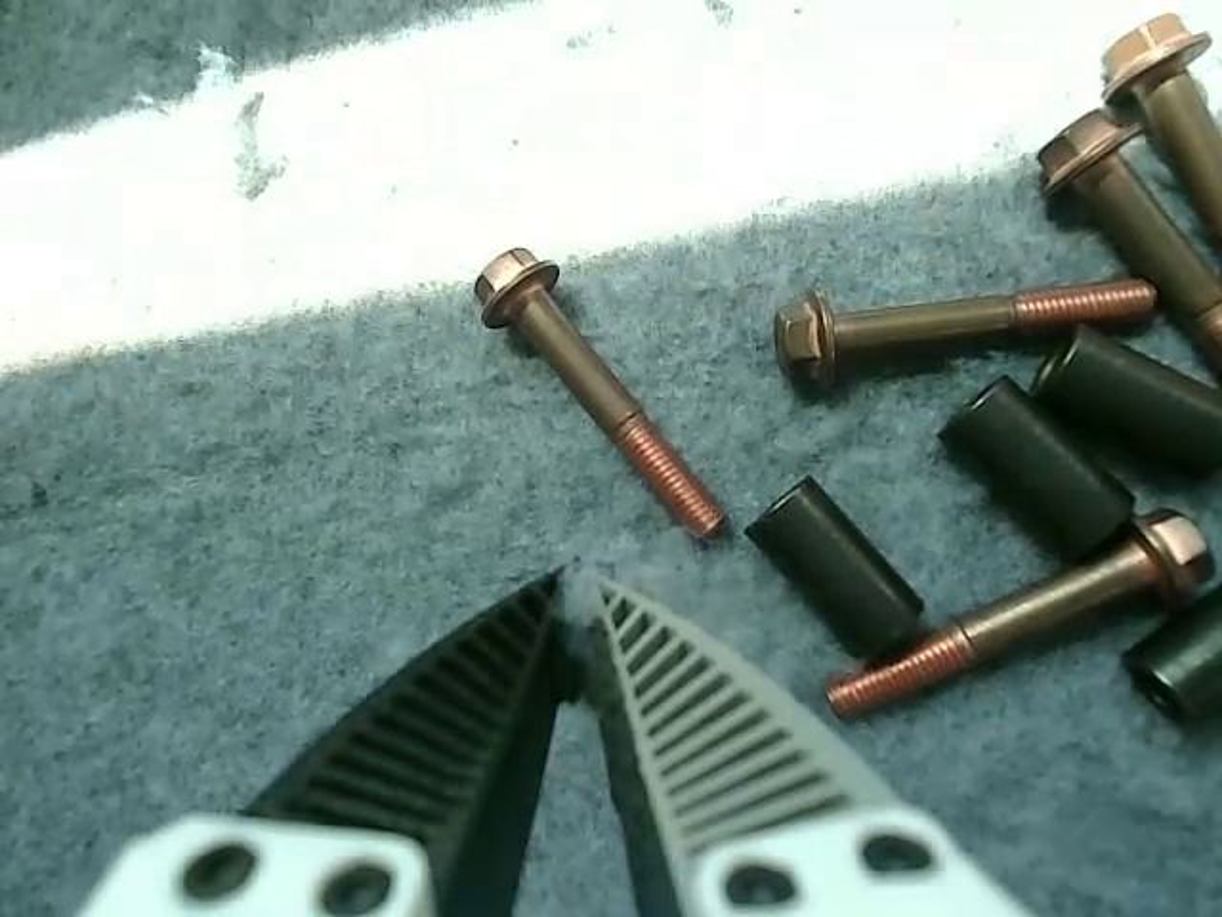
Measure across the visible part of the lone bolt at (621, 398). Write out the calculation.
Actual span: about 7.0 cm
Opposite edges: (491, 264), (715, 495)
Span in pixels = sqrt((715 - 491)^2 + (495 - 264)^2) = 322 px
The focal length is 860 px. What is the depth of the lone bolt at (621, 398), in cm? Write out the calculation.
Depth = focal length * actual span / span in pixels = 860 * 7.0 / 322 = 18.7 cm
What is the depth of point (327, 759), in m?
0.090
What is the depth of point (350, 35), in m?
0.216
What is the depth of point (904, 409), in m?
0.184
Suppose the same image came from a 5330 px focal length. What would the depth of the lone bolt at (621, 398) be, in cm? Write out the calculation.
Depth = focal length * actual span / span in pixels = 5330 * 7.0 / 322 = 115.9 cm
